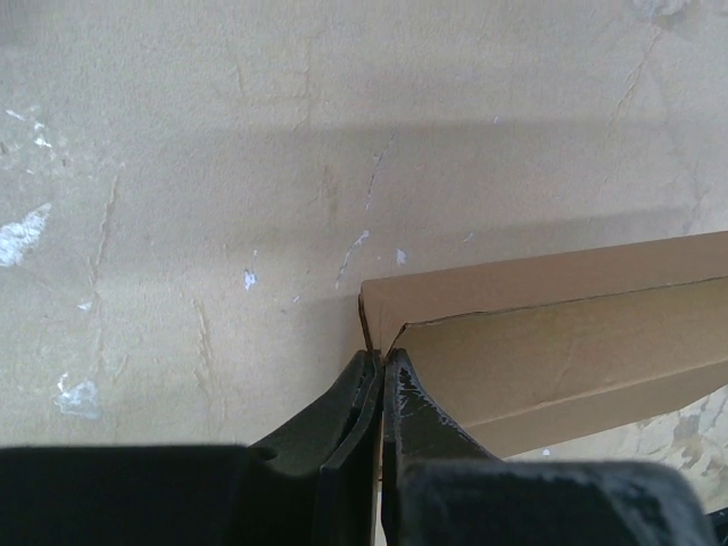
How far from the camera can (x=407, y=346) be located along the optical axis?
150 mm

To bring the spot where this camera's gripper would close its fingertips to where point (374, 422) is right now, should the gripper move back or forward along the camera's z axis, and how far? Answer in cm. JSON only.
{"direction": "back", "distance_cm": 5.5}

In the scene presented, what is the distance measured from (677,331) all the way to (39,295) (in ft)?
0.796

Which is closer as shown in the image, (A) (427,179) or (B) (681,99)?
(A) (427,179)

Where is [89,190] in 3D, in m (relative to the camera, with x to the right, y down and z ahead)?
(-0.105, -0.032, 0.197)

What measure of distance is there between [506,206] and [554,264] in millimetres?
76

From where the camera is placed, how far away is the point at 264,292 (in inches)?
8.82

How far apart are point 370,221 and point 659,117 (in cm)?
17.6

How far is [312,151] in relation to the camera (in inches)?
8.45

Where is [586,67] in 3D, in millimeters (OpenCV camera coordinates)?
(114, -105, 240)

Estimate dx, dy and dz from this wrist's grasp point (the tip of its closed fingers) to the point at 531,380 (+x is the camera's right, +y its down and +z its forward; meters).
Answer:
(0.048, 0.008, 0.004)

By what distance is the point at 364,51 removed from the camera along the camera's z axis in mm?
211

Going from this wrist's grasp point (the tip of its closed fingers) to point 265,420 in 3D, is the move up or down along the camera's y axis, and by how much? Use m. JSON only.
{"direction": "down", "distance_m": 0.044}

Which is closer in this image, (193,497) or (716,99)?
(193,497)

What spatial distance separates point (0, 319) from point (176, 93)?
0.360 feet

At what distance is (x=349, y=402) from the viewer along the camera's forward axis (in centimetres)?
9.8

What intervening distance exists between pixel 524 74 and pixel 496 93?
0.059 feet

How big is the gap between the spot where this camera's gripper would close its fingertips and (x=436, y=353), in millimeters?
17

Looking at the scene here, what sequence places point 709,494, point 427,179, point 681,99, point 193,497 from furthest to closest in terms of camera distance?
point 709,494, point 681,99, point 427,179, point 193,497

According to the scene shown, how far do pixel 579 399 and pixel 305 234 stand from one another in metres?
0.132

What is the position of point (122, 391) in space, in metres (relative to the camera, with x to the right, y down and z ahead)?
(-0.103, 0.051, 0.218)

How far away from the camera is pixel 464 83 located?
0.739 ft

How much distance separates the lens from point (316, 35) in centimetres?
20.4

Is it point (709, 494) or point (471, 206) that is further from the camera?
point (709, 494)

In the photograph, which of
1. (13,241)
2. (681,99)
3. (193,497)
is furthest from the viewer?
(681,99)

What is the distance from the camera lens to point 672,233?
0.281 meters

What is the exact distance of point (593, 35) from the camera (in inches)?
9.31
